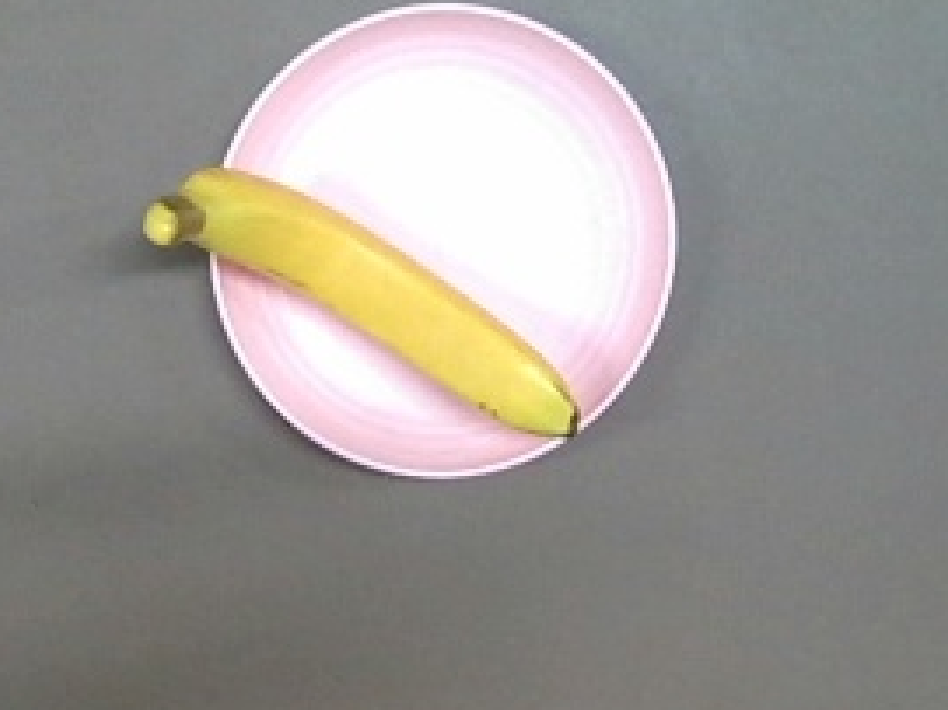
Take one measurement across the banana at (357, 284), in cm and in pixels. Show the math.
Actual size ~ 17.8 cm
Edges: (180, 193), (571, 394)
Size in the image = sqrt((571 - 180)**2 + (394 - 193)**2) = 440 px
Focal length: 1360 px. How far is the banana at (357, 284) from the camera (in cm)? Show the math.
Distance = focal length * actual size / size in the image = 1360 * 17.8 / 440 = 55.0 cm
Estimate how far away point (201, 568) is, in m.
0.63
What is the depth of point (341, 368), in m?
0.59
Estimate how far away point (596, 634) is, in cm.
63.4
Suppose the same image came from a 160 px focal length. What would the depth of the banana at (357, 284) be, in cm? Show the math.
Distance = focal length * actual size / size in the image = 160 * 17.8 / 440 = 6.5 cm
